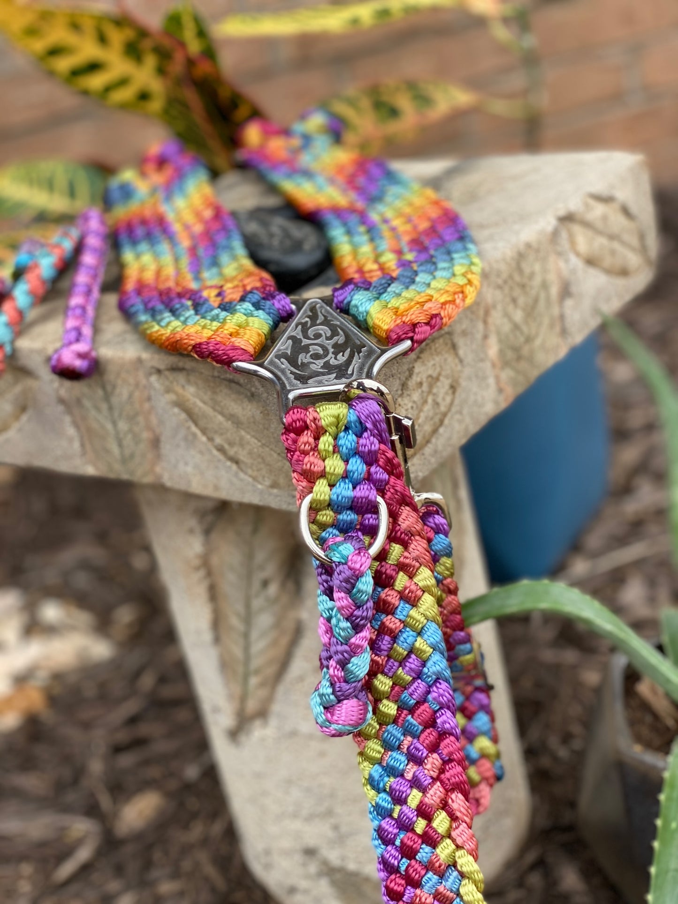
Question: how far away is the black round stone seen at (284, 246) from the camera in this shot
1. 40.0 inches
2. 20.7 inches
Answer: 2

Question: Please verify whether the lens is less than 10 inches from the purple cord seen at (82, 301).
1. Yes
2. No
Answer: 2

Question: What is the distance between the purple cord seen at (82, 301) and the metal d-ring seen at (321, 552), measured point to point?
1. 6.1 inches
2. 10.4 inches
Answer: 1

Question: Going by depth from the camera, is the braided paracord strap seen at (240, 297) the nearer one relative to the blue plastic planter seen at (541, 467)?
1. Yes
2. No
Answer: 1

